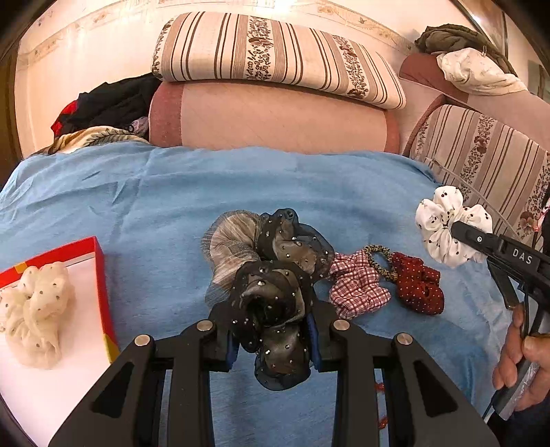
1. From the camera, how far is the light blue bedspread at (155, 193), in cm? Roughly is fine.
29 cm
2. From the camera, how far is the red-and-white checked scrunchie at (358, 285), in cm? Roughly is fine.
19 cm
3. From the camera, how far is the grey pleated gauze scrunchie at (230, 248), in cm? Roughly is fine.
12 cm
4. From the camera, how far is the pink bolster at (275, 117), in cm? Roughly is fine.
50 cm
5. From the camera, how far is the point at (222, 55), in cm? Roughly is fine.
35 cm
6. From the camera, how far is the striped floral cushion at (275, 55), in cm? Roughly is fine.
38 cm
